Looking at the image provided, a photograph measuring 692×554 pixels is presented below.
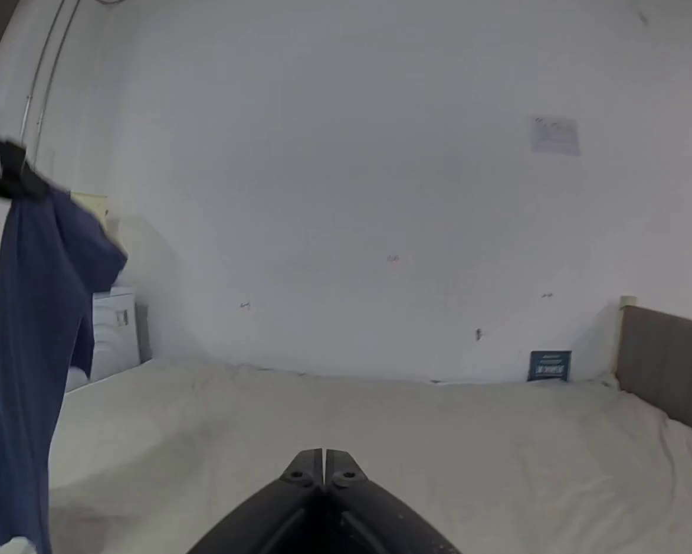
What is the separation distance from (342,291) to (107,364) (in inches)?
43.73

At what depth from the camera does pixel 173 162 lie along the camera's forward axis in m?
1.488

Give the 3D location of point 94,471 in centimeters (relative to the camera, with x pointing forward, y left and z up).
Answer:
(47.7, 51.8, -38.9)

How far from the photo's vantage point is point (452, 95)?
115.4cm

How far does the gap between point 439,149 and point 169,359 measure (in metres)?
1.412

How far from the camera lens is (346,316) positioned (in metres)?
1.277

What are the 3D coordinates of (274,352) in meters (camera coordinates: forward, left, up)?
(1.358, 0.302, -0.314)

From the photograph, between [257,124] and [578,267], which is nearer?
[578,267]

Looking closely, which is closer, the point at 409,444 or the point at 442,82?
the point at 409,444

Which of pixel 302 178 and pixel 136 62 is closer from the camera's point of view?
pixel 302 178

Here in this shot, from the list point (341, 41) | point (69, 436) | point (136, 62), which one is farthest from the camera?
point (136, 62)

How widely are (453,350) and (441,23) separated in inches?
53.16

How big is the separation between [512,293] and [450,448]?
67.3 centimetres

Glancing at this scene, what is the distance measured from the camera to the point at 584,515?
1.203ft

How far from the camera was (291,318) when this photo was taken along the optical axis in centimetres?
133.6

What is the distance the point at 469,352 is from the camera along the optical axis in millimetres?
1162

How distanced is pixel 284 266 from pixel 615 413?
127.9 centimetres

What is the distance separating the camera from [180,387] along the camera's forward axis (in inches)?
39.51

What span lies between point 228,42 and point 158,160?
0.720 m

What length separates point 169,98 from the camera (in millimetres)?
1498

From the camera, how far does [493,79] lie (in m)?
1.109

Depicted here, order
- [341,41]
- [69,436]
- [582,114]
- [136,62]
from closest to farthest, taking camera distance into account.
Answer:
[69,436] < [582,114] < [341,41] < [136,62]

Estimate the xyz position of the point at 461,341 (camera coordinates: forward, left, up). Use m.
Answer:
(1.170, -0.427, -0.229)
